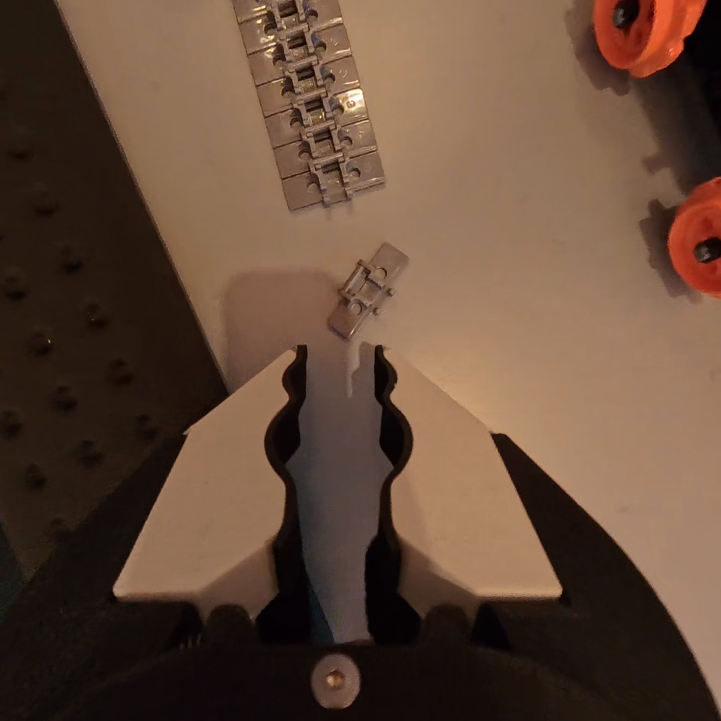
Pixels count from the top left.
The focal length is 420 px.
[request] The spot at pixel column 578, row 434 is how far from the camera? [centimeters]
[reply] Approx. 16.2 centimeters
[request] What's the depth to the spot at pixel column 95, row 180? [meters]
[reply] Approx. 0.151 meters
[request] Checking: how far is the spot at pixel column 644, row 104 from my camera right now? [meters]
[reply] Approx. 0.167 meters
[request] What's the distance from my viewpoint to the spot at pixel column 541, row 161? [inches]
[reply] Approx. 6.6 inches
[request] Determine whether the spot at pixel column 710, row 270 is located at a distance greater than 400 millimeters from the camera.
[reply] Nope
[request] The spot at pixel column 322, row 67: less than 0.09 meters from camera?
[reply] Nope
